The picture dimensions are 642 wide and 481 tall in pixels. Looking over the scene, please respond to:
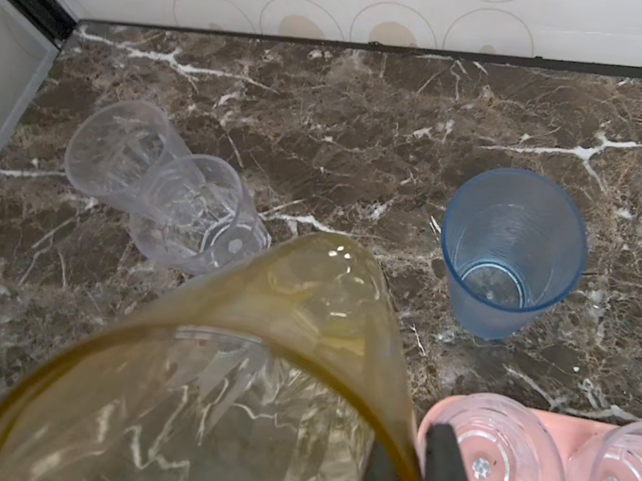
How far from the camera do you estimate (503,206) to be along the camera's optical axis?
26.9 cm

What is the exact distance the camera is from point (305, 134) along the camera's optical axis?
18.29 inches

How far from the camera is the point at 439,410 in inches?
13.00

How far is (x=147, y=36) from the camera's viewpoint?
1.856 feet

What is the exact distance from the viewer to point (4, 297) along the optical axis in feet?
1.575

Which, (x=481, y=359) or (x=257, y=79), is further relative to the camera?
(x=257, y=79)

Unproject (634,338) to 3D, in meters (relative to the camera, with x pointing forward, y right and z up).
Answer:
(0.319, 0.253, -0.076)

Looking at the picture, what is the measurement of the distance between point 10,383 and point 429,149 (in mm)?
410

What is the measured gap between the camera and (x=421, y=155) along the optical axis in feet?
1.387

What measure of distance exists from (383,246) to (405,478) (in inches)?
12.86

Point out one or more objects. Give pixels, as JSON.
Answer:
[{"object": "amber glass", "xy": [168, 423]}]

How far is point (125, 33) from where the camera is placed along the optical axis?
57.5 cm

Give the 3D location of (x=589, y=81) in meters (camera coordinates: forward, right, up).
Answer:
(0.403, 0.280, 0.155)

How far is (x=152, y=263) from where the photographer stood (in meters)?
0.456

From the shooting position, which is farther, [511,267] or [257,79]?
[257,79]

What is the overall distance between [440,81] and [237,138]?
0.221m

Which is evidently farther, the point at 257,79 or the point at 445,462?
the point at 257,79

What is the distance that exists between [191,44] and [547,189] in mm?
455
